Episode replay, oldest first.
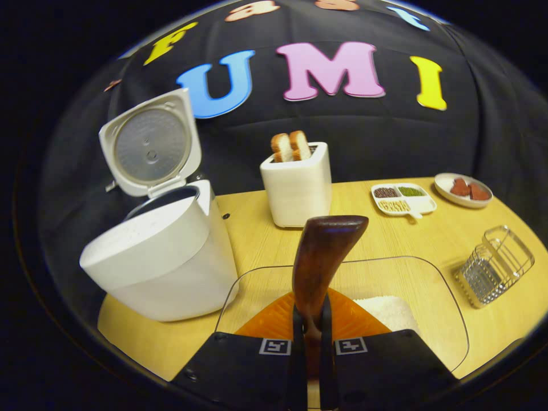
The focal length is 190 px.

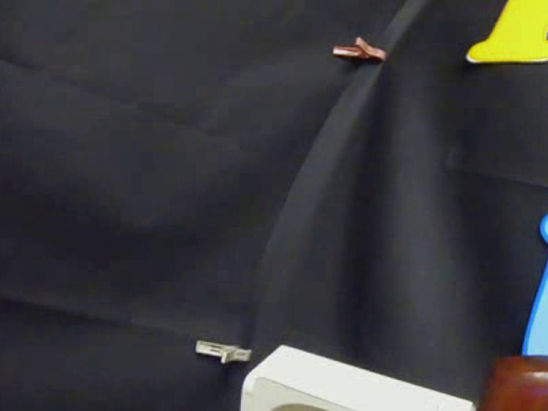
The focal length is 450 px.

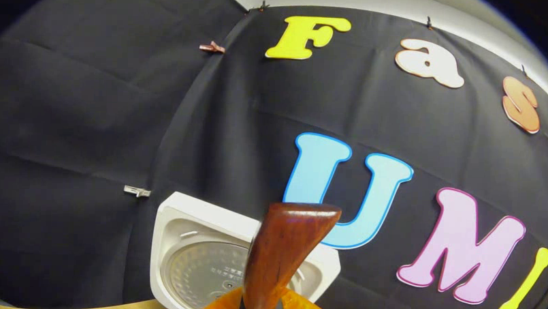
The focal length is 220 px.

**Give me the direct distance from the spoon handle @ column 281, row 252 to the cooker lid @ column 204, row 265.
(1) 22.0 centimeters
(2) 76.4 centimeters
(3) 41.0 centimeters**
(1) 22.0 centimeters

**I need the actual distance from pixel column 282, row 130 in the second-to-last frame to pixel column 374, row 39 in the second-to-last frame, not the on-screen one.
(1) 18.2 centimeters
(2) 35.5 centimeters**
(2) 35.5 centimeters

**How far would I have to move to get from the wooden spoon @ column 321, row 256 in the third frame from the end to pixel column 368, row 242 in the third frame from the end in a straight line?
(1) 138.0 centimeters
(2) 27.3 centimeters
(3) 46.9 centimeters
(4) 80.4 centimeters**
(2) 27.3 centimeters

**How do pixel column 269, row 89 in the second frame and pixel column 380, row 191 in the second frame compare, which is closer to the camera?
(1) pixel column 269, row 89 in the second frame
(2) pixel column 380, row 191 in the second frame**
(2) pixel column 380, row 191 in the second frame

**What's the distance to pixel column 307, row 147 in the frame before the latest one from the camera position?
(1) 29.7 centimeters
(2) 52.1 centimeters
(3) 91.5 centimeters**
(3) 91.5 centimeters

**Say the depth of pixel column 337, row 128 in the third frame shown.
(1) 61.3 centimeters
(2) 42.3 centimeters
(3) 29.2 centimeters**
(1) 61.3 centimeters

